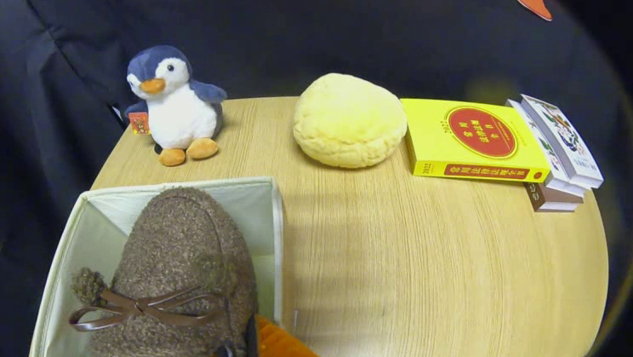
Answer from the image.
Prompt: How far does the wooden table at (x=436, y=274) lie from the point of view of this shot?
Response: About 32.3 centimetres.

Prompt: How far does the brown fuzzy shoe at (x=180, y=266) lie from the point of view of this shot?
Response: About 11.6 centimetres.

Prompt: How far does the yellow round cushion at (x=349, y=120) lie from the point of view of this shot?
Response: About 35.7 centimetres.

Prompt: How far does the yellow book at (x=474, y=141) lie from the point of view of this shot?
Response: About 41.3 centimetres.

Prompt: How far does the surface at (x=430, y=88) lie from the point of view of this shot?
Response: About 59.1 centimetres.

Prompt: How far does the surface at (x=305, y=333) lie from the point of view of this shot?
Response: About 27.5 centimetres.

